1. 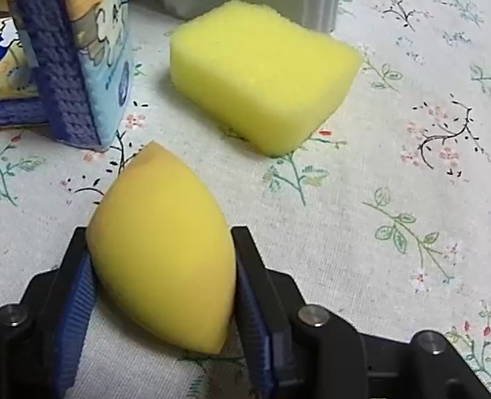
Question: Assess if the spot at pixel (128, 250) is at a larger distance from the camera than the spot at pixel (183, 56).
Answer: No.

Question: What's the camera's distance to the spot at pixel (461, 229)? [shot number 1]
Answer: Approx. 14.8 centimetres.

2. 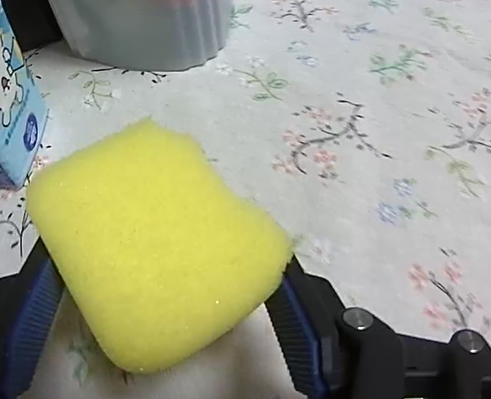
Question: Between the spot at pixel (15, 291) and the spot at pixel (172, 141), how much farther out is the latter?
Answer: Approx. 3.3 centimetres.

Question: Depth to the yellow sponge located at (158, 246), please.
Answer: Approx. 9.9 centimetres.

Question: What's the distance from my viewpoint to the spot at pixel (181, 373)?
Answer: Approx. 13.7 centimetres.

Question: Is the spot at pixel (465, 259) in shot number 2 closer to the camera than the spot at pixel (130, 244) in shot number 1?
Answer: No.

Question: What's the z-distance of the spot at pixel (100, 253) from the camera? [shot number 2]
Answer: Approx. 9.4 centimetres.

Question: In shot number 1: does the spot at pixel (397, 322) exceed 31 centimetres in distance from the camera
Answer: No.

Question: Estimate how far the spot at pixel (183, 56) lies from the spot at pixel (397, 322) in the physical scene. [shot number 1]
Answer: Approx. 12.4 centimetres.

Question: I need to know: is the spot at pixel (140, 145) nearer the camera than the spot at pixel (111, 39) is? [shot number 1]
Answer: No.

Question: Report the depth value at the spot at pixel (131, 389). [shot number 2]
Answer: Approx. 13.2 centimetres.

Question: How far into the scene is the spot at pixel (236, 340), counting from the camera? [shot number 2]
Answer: Approx. 14.5 centimetres.

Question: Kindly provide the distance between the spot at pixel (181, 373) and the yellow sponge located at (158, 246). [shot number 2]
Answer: Approx. 6.4 centimetres.

